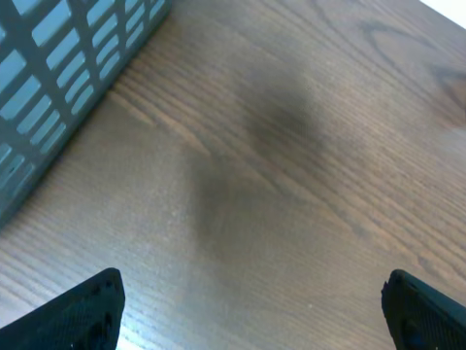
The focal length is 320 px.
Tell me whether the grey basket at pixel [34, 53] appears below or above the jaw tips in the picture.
above
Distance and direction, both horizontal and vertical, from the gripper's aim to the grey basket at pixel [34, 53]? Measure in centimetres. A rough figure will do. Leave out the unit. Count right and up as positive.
-11, +6
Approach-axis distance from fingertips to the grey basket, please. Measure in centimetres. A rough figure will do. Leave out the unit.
10
